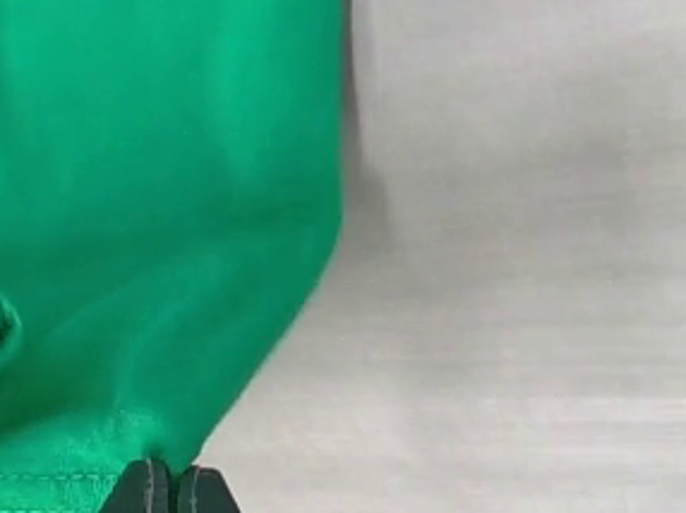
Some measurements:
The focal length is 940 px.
(1) Distance from camera to the point at 130,85: does it exceed 0.11 m?
Solution: yes
(2) What's the camera's distance to the point at 682,171 in m?
Solution: 0.215 m
(3) Range to the point at 492,454 in m?
Solution: 0.241 m
(4) Give me the depth of the point at 682,207. Give it in m.
Solution: 0.217 m
(5) Where along the depth axis is the point at 531,243, counting from the camera in m?
Solution: 0.228 m
